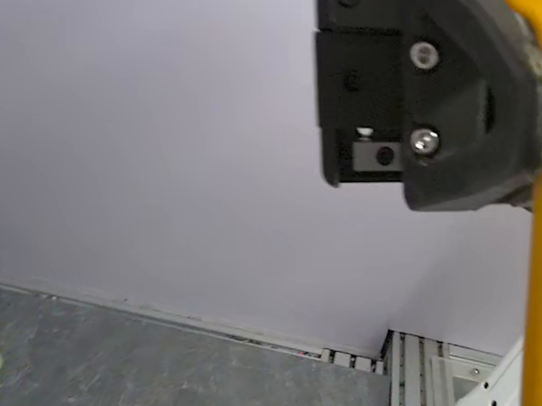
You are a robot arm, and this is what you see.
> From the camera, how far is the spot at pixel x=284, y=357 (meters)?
0.734 m
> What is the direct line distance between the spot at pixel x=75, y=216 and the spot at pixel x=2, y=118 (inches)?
5.0 in
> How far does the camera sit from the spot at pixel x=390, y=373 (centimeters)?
73.6 cm
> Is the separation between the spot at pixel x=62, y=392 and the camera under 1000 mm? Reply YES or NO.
YES
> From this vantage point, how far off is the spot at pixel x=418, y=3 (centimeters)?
13.0 cm
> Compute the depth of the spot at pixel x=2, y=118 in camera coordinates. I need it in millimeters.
767 mm
